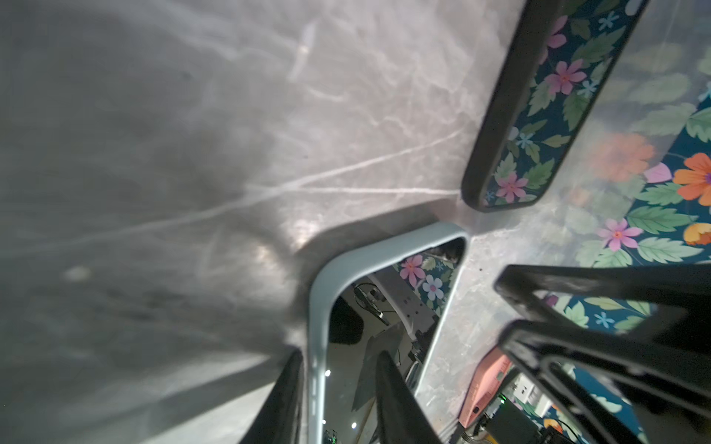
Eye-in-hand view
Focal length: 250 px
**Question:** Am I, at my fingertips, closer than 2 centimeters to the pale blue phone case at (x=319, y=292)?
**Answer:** No

